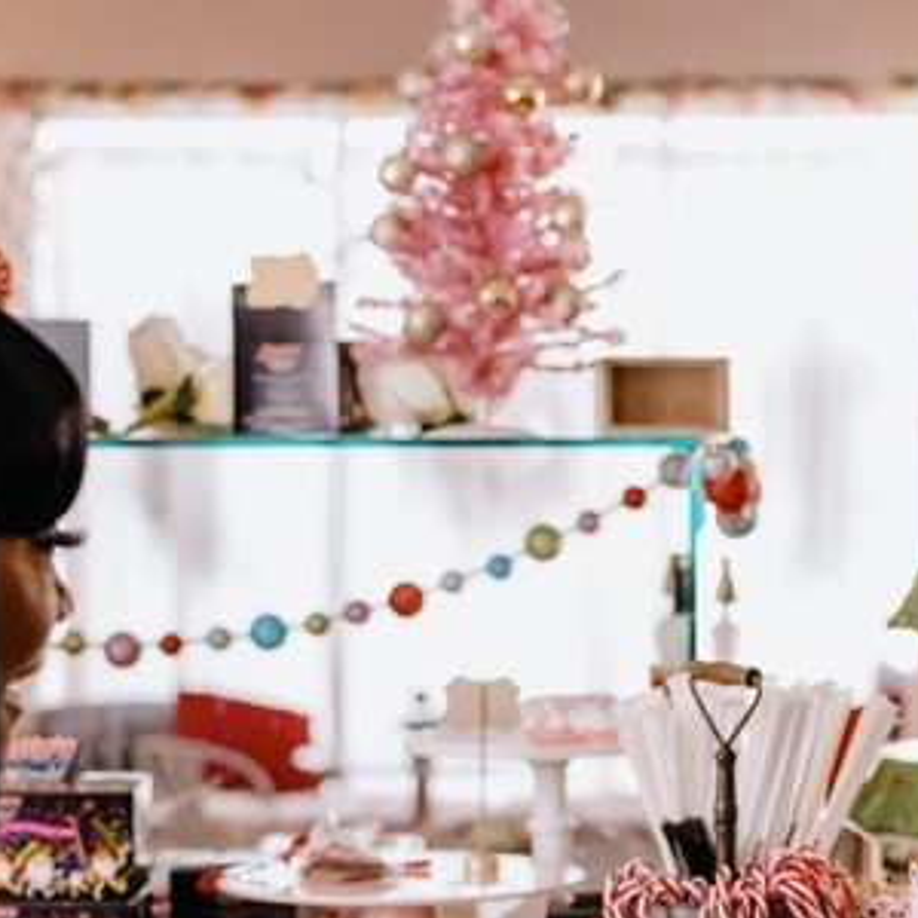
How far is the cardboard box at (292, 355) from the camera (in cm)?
246.5
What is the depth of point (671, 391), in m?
2.602
